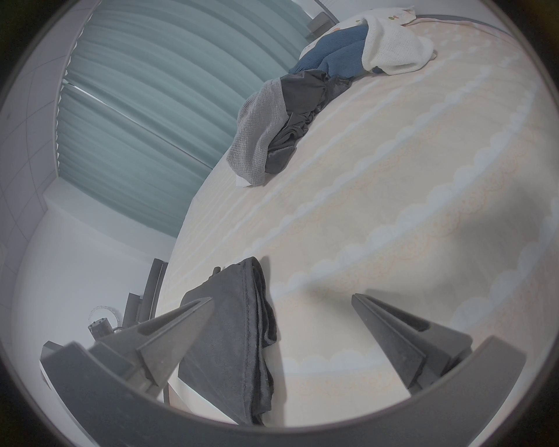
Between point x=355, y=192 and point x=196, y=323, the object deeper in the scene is point x=355, y=192.
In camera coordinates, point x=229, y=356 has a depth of 129mm.
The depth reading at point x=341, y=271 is 115mm.
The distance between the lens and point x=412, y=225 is 87mm.
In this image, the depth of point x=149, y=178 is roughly 1451mm.
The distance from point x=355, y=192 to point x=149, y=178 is 2182mm.
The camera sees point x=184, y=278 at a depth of 463mm.
